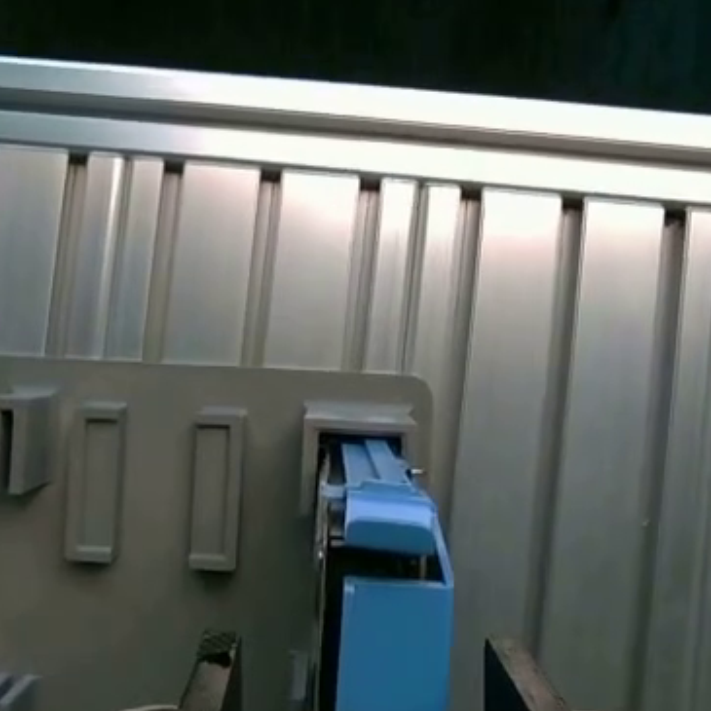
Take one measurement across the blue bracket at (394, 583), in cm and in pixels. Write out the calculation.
True size ≈ 2.1 cm
Edges: (343, 584), (452, 582)
Apparent size = √((452 - 343)² + (584 - 582)²) = 109 px
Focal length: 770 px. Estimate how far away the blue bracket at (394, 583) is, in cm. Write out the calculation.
Depth = focal length × true size / apparent size = 770 × 2.1 / 109 = 14.8 cm
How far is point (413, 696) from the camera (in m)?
0.143
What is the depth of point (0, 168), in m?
0.313
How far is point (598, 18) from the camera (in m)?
1.106
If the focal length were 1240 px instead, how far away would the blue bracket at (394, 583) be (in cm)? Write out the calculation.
Depth = focal length × true size / apparent size = 1240 × 2.1 / 109 = 23.9 cm
